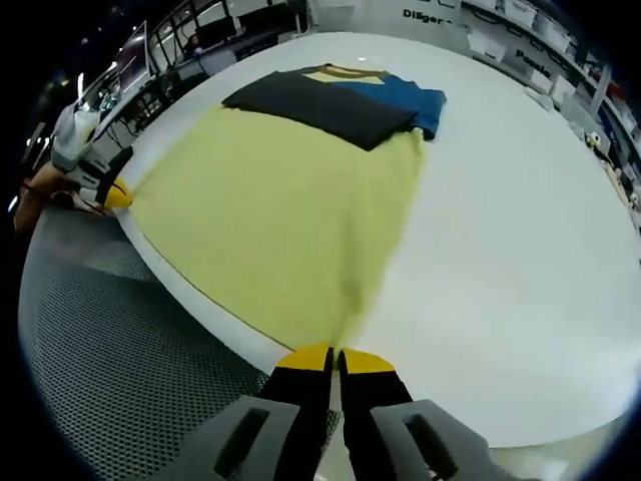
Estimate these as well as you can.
Camera distance of the spot at <408, 152>? 0.185 meters.
Camera distance of the spot at <505, 237>? 0.143 meters.
Camera distance of the spot at <366, 290>? 0.136 meters.
Camera distance of the spot at <384, 211>? 0.158 meters.
Camera distance of the spot at <233, 100>? 0.263 meters.
Camera distance of the spot at <359, 127>? 0.196 meters.
